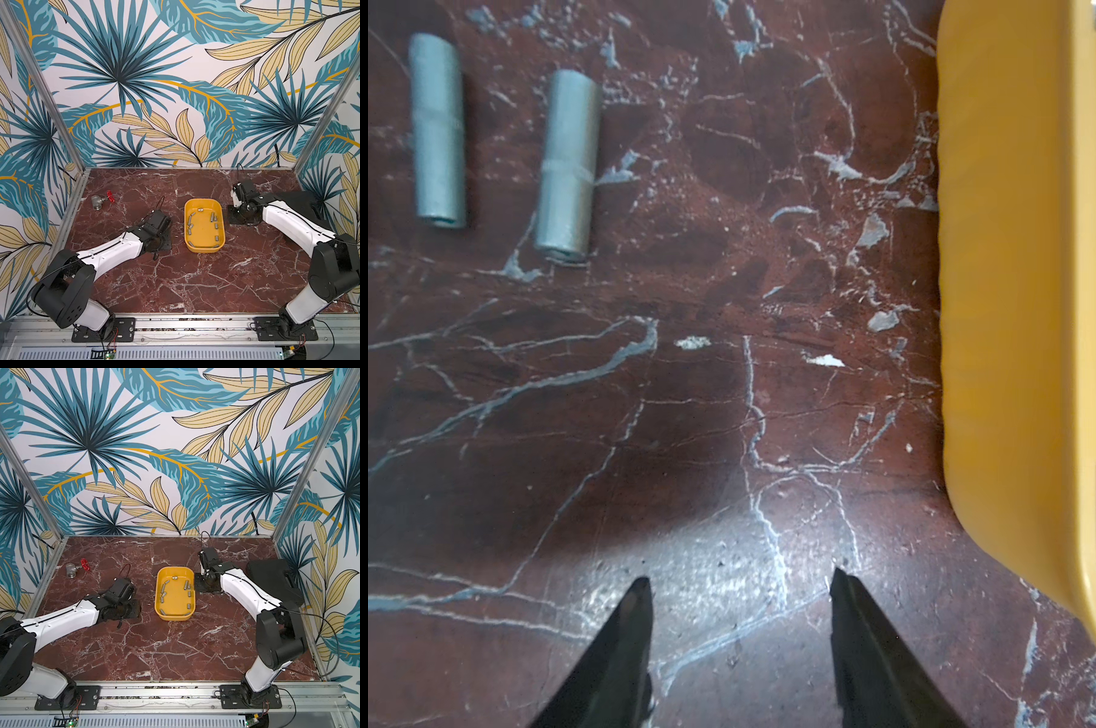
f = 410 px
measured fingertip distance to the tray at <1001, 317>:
10.0 cm.
